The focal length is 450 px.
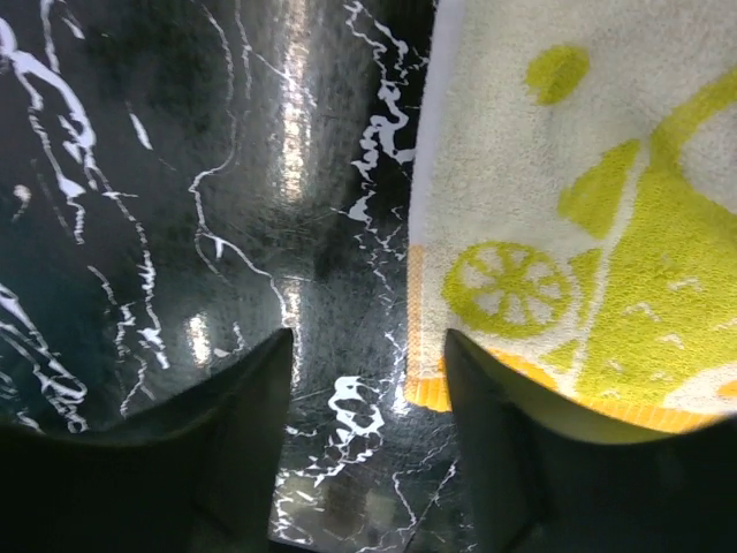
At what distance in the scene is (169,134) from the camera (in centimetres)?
12.8

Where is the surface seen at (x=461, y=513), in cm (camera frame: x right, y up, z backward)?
(4.8, -12.7, -24.5)

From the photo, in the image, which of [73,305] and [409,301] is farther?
[73,305]

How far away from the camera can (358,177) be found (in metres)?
0.127

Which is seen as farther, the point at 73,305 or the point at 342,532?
the point at 342,532

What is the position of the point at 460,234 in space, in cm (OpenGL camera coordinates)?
(2.5, 1.3, -13.0)

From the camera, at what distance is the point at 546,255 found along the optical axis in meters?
0.128

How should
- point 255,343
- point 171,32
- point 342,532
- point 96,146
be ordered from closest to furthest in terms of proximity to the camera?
point 171,32
point 96,146
point 255,343
point 342,532

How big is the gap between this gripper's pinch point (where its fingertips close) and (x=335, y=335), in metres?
0.025

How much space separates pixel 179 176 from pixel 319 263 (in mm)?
51

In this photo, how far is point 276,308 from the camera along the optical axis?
6.56 inches

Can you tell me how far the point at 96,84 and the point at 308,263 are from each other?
0.078 m

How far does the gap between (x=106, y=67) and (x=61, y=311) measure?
120 millimetres

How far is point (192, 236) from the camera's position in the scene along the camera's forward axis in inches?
5.97

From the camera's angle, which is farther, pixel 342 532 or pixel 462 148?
pixel 342 532

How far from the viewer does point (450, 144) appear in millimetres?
114

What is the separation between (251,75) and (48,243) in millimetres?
112

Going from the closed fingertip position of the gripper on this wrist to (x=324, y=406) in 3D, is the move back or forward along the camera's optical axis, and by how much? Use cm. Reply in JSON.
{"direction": "forward", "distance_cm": 5.3}

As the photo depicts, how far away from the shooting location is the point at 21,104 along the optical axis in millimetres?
131

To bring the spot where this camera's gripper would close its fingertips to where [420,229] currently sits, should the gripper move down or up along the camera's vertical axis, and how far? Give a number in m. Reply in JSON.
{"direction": "up", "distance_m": 0.034}

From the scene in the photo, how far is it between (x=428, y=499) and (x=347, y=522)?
0.070 metres

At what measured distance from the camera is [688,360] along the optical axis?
14.1 centimetres

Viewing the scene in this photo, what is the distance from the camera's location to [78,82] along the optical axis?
12.3 cm

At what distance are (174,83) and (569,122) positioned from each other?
0.101m

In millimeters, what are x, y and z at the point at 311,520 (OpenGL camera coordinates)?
(-40, -153, -288)

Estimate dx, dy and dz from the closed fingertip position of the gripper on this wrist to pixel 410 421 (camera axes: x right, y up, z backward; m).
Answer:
(0.018, -0.042, -0.048)

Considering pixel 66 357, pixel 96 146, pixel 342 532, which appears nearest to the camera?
pixel 96 146
